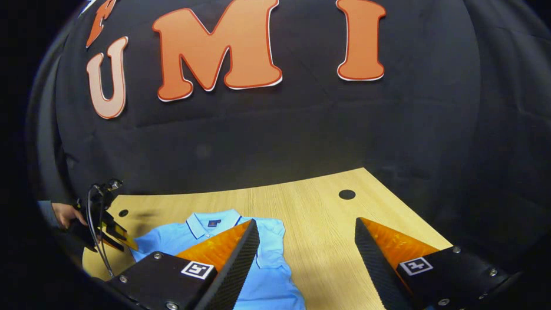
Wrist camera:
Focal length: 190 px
What distance separates pixel [249, 161] from the camera, in centimetres? Tell me briefly. Answer: 57.3 cm, roughly.
Which of these is closer to the viewer: pixel [455, 143] or pixel [356, 17]? Answer in a sentence. Answer: Pretty sure it's pixel [356, 17].
Depth estimate for pixel [244, 178], please. I need it in centimetres. Answer in a sentence. Answer: I'd say 61.0 cm.
Has pixel [314, 246] got more than 80 cm of space between it and the camera? Answer: No.
Where along the depth axis is pixel [335, 188], counting from the camera, in centimetres? Tell me briefly. Answer: Roughly 56.6 cm from the viewpoint.
